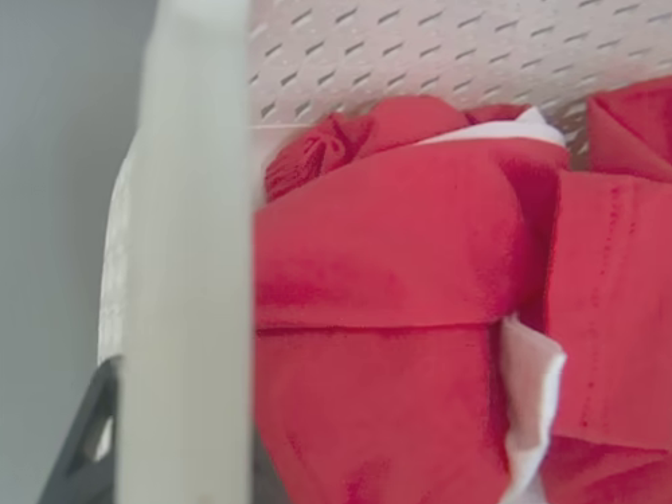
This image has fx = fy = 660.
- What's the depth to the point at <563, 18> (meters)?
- 0.186m.
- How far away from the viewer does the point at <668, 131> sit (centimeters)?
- 20.9cm.
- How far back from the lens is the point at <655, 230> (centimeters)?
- 17.4cm.
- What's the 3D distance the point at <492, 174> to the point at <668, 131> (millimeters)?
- 67mm.
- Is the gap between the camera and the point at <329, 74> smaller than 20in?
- Yes.
